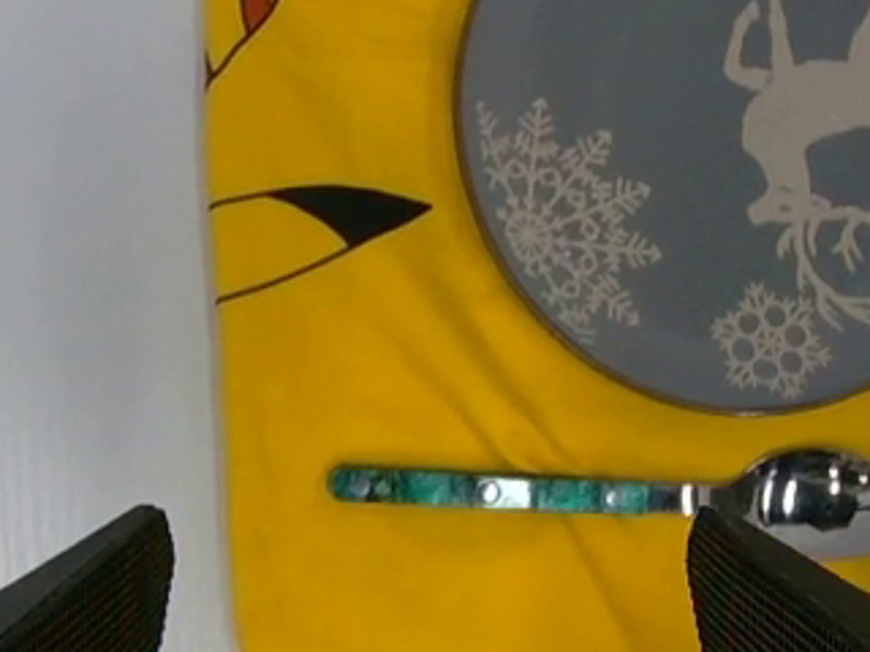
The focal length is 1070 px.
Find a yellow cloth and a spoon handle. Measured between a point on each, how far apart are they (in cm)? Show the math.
Yellow cloth: at (428, 647), depth ≈ 38.6 cm
Spoon handle: at (354, 484), depth ≈ 37.9 cm
Difference in the image plane ≈ 6.5 cm
Depth difference = 38.6 − 37.9 = 0.7 cm
Straight-line distance = √(difference in the image plane² + depth difference²) = √(6.5² + 0.7²) = 6.5 cm
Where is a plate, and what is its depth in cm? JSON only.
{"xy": [749, 91], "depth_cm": 38.9}
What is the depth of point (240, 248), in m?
0.37
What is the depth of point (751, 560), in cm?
12.6
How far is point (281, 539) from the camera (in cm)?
37.8
